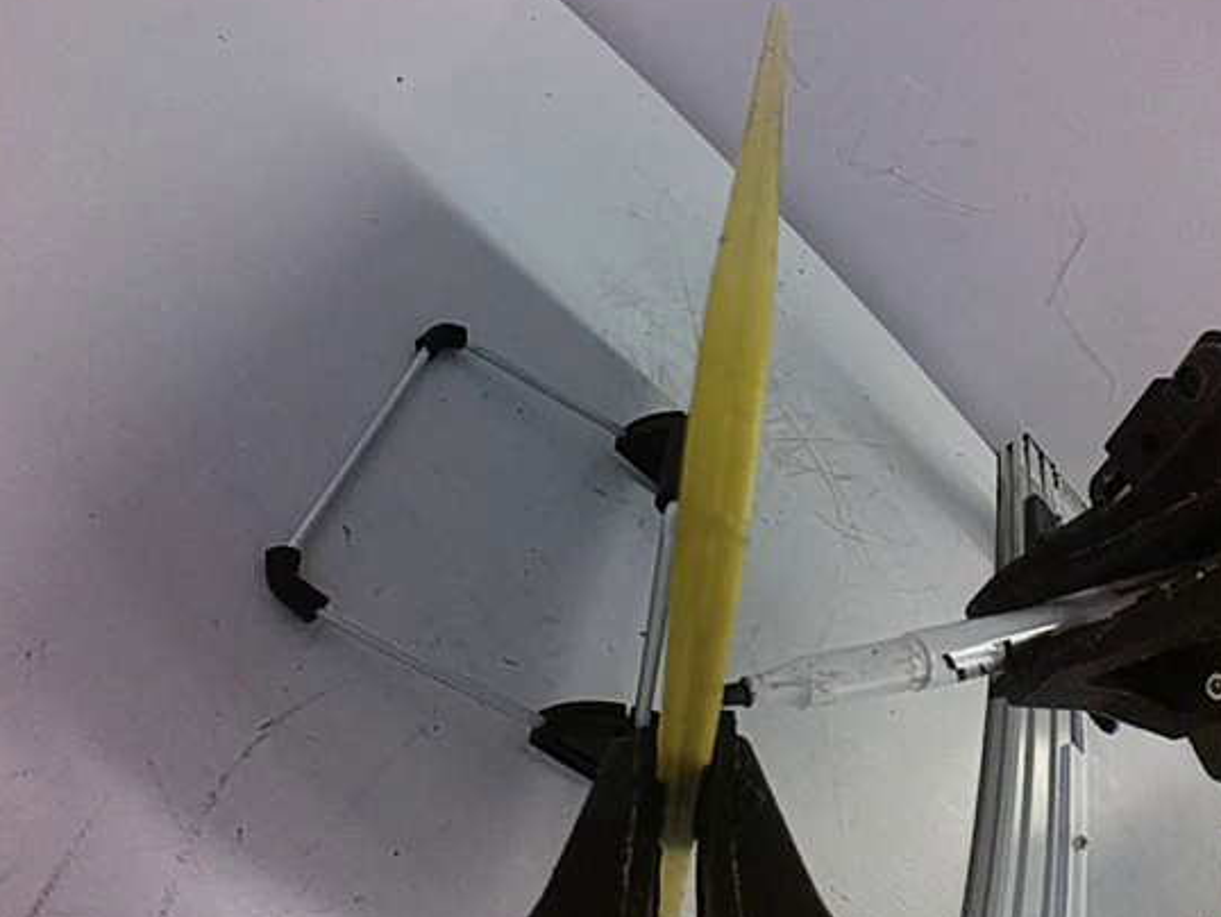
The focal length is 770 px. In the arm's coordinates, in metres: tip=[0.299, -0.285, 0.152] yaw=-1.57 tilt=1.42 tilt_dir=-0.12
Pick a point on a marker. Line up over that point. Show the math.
Marker: pixel (888, 668)
Spot straight below the gripper: (351, 902)
Gap right in the image ≈ 0.025 m
Gap up in the image ≈ 0.015 m
Image right, in the arm's axes = (cos(yaw), sin(yaw)) = (cos(-1.57), sin(-1.57)) = (0.001, -1.000)
Image up, in the arm's axes = (-sin(yaw), cos(yaw)) = (1.000, 0.001)
Move = gap right * image right + gap up * image up = 0.025 * (0.001, -1.000) + 0.015 * (1.000, 0.001) = (0.015, -0.025) m
Goal = tip + move = (0.299, -0.285) + (0.015, -0.025) = (0.314, -0.310) m
Length of the move = sqrt(0.015^2 + (-0.025)^2) = 0.029 m
Lined up to begin with (within 0.02 m)? 0.029 >= 0.02, so no
